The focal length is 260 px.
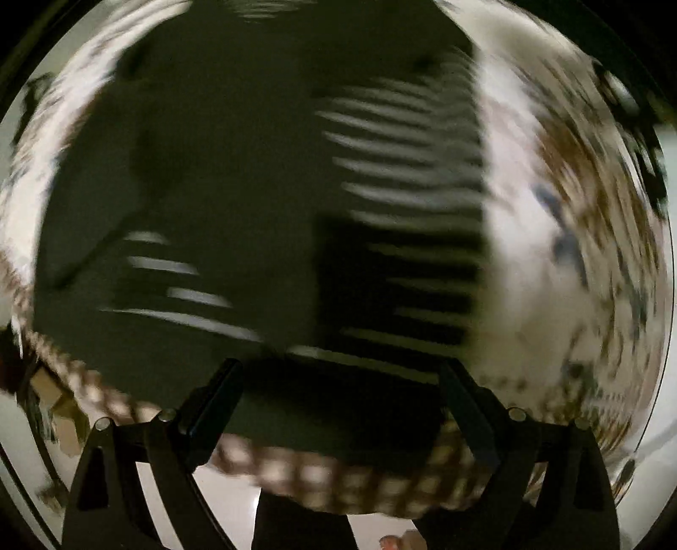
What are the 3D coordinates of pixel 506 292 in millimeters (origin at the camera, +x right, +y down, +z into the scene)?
(108, 3, 143)

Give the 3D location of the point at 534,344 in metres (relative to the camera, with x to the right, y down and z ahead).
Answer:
(0.136, 0.039, 0.140)

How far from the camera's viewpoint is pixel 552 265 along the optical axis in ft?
0.47

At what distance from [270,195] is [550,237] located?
0.661 feet

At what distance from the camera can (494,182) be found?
14.6cm

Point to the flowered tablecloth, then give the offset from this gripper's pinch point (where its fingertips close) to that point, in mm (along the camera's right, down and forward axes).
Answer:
[550,253], offset (157, -61, 14)

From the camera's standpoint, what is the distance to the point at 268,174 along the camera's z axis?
0.462 feet

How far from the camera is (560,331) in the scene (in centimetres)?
14.0

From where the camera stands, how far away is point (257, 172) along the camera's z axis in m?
0.14

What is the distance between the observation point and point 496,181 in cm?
14.6

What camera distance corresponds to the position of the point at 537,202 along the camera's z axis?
0.478ft

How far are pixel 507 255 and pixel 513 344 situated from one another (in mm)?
60

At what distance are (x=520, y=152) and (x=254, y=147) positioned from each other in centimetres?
20.0

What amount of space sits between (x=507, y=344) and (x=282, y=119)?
0.21 m

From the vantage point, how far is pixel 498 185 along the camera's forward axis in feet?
0.48
